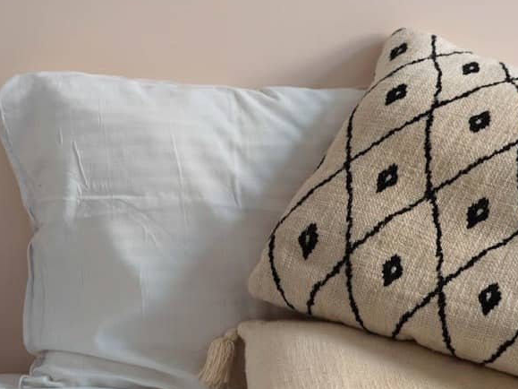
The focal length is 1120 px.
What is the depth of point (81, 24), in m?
1.66
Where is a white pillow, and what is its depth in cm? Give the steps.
Position in the image: (151, 215)
Opposite edges: (33, 384), (232, 89)
Apparent size = √((232 - 33)² + (384 - 89)²) = 356 px
Physical size ≈ 50.7 cm
Distance from the camera = focal length · physical size / apparent size = 1120 · 50.7 / 356 = 159.5 cm
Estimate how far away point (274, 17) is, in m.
1.67
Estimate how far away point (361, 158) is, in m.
1.48
